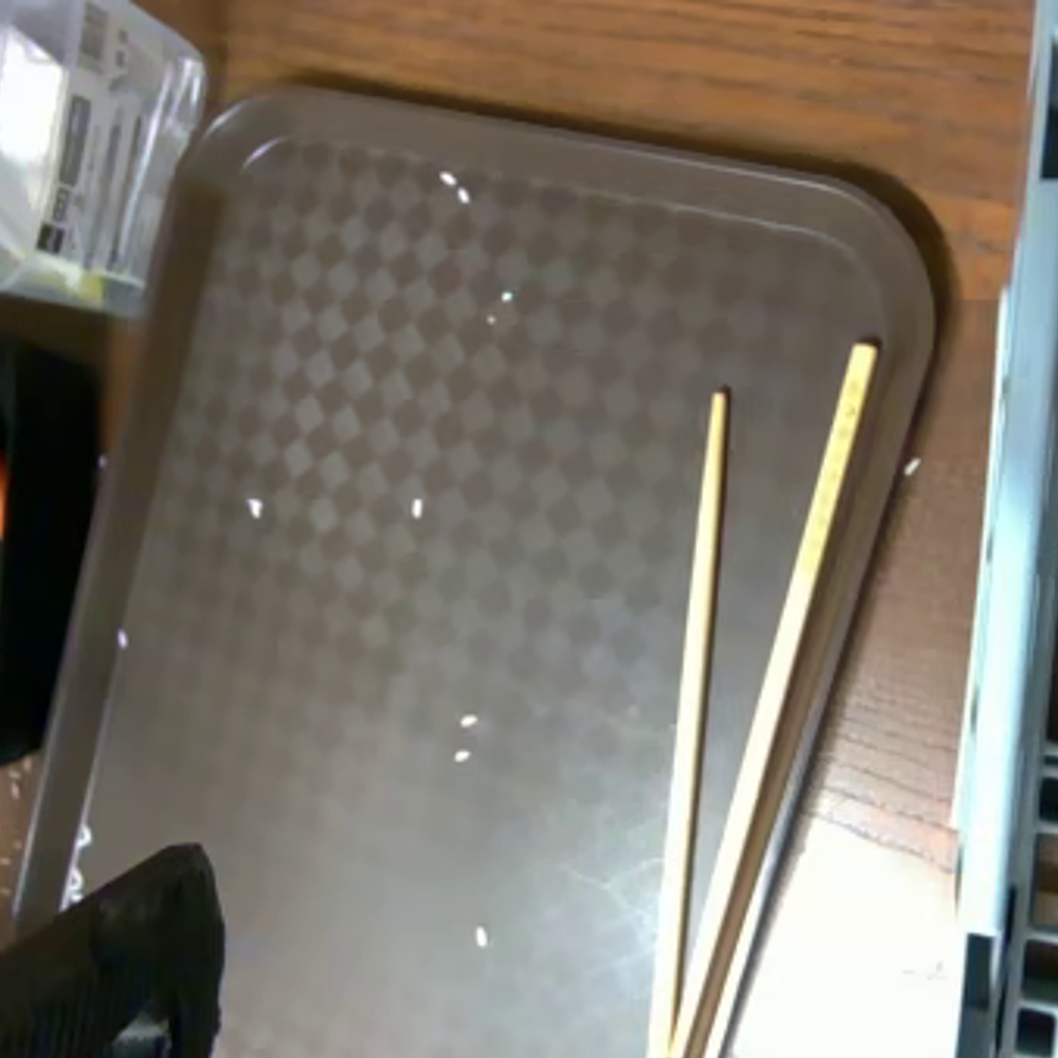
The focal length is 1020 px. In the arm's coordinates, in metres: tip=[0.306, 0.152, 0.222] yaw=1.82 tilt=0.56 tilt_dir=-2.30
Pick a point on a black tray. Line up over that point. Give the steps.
Black tray: at (29, 391)
Spot straight below the gripper: (920, 693)
Error right in the image ≈ -0.342 m
Error up in the image ≈ 0.110 m
Image right, in the arm's axes = (cos(yaw), sin(yaw)) = (cos(1.82), sin(1.82)) = (-0.247, 0.969)
Image up, in the arm's axes = (-sin(yaw), cos(yaw)) = (-0.969, -0.247)
Move = error right * image right + error up * image up = -0.342 * (-0.247, 0.969) + 0.110 * (-0.969, -0.247) = (-0.022, -0.359) m
Goal = tip + move = (0.306, 0.152) + (-0.022, -0.359) = (0.284, -0.207) m
Distance to move = sqrt((-0.022)^2 + (-0.359)^2) = 0.360 m
Lined up before the move (within 0.02 m)? 0.360 >= 0.02, so no
